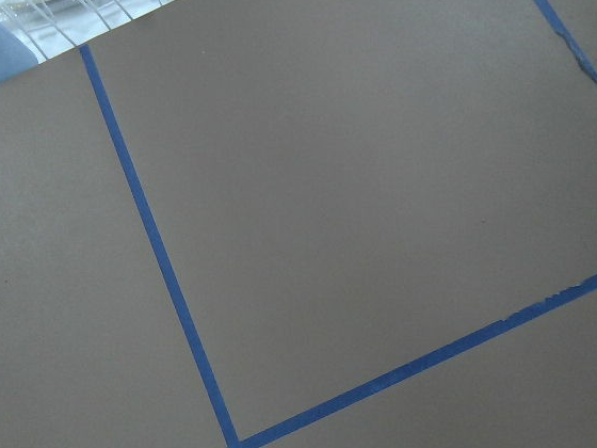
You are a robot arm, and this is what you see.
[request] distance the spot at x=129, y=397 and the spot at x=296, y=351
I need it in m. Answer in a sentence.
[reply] The direct distance between the spot at x=129, y=397 and the spot at x=296, y=351 works out to 0.144 m.
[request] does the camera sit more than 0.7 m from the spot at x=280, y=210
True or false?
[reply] false
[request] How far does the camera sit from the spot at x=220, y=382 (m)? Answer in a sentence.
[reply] The distance from the camera to the spot at x=220, y=382 comes out to 0.406 m.
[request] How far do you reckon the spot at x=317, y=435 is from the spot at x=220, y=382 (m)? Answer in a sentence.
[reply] Taking depth into account, the spot at x=317, y=435 and the spot at x=220, y=382 are 0.088 m apart.
